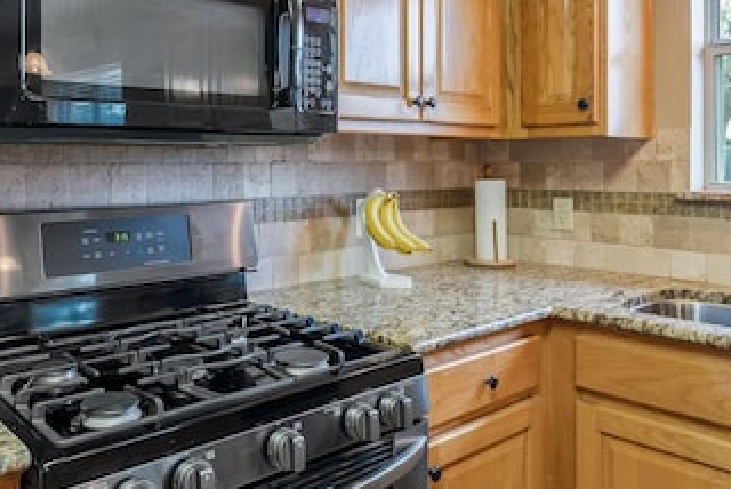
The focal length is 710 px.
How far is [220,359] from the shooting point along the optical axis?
138 cm

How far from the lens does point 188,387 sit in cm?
121

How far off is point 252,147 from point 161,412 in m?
1.06

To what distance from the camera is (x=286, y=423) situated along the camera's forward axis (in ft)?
3.95

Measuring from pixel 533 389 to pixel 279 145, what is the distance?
3.04ft

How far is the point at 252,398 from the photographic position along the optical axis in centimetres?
117

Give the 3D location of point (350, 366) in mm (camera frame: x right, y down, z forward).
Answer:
(-36, 225, 1373)

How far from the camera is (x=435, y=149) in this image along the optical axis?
2.61 meters

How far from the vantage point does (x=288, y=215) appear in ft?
6.89

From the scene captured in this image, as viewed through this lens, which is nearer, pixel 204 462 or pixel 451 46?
pixel 204 462

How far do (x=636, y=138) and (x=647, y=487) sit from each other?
3.58 feet

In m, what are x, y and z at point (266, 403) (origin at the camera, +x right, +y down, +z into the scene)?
(-0.17, 0.26, 1.18)

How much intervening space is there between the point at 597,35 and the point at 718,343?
3.21ft

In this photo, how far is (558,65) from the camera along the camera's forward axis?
2.26m

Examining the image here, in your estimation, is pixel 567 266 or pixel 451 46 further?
pixel 567 266

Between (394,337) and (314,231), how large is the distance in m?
0.69

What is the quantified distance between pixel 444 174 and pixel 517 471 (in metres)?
1.12

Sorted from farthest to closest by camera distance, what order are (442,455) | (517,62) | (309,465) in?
1. (517,62)
2. (442,455)
3. (309,465)

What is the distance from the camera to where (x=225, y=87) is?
1.43 metres

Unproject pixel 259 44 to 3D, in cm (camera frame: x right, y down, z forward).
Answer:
(-23, -43, 148)

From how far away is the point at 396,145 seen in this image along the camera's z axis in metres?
2.43

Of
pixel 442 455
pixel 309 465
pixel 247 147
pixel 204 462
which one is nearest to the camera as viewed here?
pixel 204 462

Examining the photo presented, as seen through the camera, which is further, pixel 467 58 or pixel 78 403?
pixel 467 58
